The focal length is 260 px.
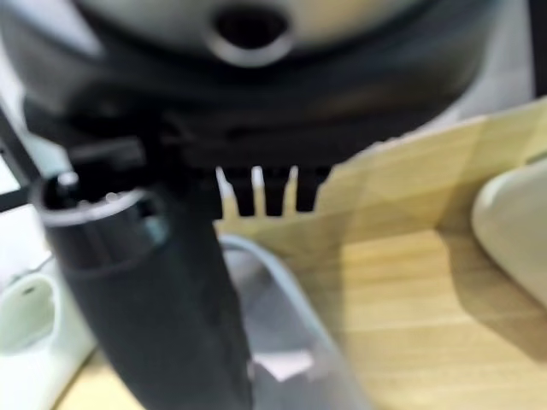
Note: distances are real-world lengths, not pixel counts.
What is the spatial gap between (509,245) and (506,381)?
6.9 centimetres

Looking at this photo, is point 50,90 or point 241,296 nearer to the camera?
point 50,90

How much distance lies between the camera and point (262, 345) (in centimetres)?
15.2

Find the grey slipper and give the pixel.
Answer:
(283, 341)

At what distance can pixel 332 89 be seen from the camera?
0.049 meters

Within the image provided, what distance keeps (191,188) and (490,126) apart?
7.76 inches

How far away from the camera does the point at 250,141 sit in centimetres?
6.1

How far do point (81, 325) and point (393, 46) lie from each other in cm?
26.4

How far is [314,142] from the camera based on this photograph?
0.061m

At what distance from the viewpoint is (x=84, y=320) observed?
0.200ft

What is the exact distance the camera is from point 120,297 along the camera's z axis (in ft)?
0.186

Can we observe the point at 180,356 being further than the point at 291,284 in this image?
No

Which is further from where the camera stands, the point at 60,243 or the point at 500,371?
the point at 500,371

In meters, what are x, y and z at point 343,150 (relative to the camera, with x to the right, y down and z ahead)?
(0.017, -0.016, 0.064)

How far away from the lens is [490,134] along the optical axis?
0.168 m

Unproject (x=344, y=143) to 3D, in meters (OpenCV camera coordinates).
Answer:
(0.017, -0.017, 0.061)

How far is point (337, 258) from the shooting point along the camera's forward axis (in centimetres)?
20.8

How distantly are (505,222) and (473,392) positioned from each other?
0.089 m
